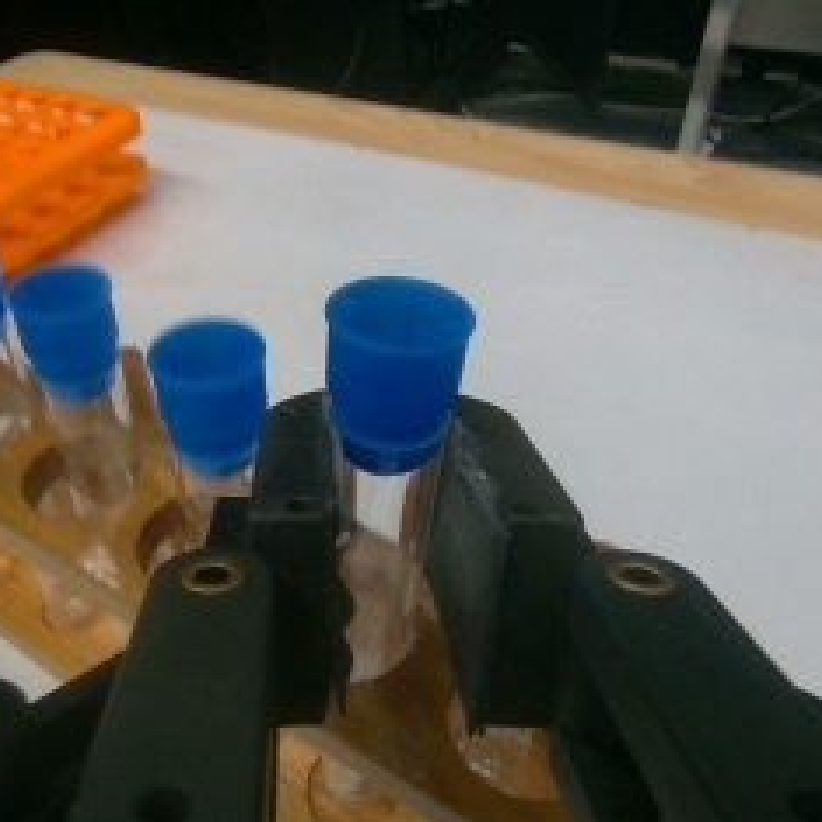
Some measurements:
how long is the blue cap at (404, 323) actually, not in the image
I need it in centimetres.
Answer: I make the blue cap at (404, 323) about 1.9cm.
